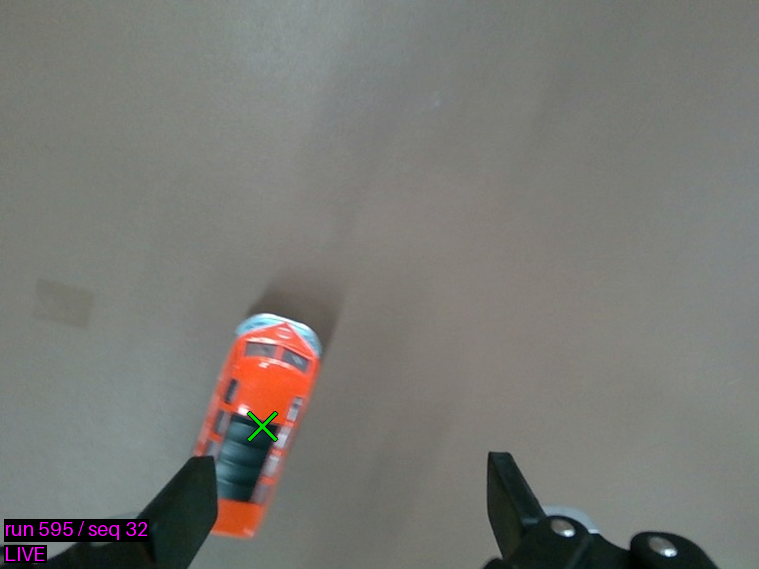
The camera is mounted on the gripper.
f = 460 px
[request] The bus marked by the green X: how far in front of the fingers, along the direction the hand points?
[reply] 7.5 centimetres
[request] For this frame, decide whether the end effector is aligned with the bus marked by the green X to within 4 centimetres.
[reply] nope
